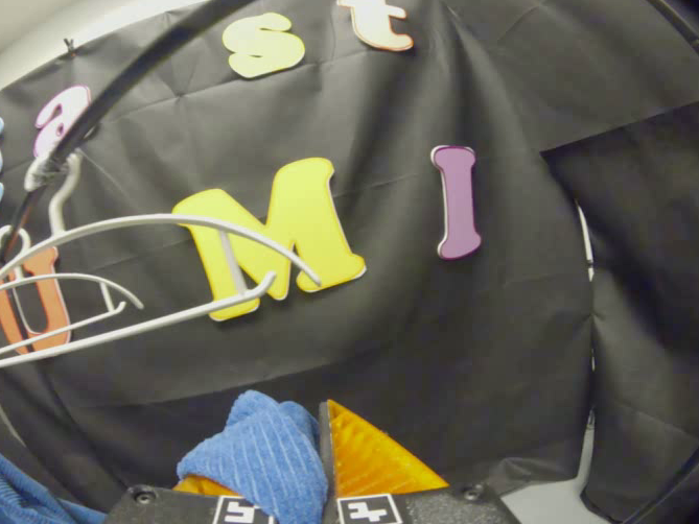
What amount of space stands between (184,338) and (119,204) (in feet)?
1.274

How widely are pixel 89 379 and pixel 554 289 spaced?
1257mm

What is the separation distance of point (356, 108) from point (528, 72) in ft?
1.608

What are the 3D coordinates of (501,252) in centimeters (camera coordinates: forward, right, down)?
(82.5, 40.3, -3.2)

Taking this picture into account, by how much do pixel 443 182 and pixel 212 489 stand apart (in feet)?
2.624

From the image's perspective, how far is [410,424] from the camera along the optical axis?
33.16 inches

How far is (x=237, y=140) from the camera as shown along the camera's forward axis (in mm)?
685

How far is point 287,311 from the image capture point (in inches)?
29.45

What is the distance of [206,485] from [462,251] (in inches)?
31.70

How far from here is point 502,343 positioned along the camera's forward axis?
2.812ft

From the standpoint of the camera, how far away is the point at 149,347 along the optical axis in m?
0.646

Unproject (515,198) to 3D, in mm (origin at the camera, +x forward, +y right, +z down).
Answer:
(799, 444, -190)

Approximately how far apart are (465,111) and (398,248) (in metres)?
0.468

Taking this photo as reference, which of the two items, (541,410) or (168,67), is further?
(541,410)

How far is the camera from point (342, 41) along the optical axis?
28.22 inches

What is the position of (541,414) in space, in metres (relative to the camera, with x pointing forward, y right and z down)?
(0.912, 0.691, 0.582)

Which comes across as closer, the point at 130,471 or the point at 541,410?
the point at 130,471

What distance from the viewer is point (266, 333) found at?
0.740m

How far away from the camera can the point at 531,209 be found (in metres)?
0.797

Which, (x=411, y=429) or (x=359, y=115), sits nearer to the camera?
(x=359, y=115)

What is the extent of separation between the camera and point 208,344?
700mm
